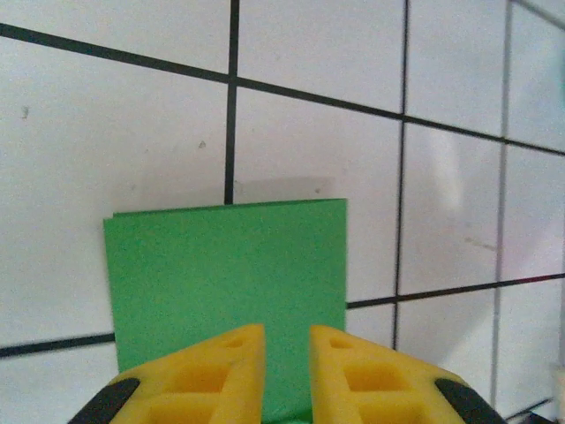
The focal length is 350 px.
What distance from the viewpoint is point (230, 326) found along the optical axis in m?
0.145

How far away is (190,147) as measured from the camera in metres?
0.136

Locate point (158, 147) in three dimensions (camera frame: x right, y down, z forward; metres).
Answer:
(-0.046, -0.025, 0.130)

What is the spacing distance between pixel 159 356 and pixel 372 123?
0.146 m

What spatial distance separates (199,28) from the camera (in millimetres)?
136

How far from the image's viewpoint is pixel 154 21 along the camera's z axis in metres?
0.128

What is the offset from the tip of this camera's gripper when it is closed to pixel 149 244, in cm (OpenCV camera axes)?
(-5.0, -2.3, 3.5)

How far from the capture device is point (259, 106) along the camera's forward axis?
149mm

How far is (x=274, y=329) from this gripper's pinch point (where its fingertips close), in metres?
0.063

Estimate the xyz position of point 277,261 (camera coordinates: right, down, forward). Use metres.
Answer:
(-0.001, 0.021, 0.154)

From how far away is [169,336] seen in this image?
0.133 m

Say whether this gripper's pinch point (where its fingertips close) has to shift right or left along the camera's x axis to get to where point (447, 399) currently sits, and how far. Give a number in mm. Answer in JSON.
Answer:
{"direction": "right", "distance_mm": 26}

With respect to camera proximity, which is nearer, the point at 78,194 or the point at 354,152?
the point at 78,194

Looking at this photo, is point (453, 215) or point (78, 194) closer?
point (78, 194)

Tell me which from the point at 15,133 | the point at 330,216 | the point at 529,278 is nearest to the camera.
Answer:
the point at 15,133

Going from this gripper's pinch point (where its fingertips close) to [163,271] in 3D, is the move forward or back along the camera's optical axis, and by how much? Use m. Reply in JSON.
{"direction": "forward", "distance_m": 0.038}

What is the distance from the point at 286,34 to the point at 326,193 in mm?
74

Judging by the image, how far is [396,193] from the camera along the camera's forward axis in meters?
0.191

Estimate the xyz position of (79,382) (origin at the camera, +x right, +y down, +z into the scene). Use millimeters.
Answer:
(-70, 58, 119)

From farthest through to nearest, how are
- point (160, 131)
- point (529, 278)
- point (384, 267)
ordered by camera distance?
point (529, 278) → point (384, 267) → point (160, 131)

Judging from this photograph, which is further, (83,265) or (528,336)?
(528,336)

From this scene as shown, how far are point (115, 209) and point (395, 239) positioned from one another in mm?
140

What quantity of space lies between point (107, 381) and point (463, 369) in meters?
0.212

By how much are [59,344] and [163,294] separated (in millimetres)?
37

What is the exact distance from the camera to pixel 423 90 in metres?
0.198

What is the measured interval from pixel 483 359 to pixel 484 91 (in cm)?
18.0

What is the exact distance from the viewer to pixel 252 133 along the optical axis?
5.82 inches
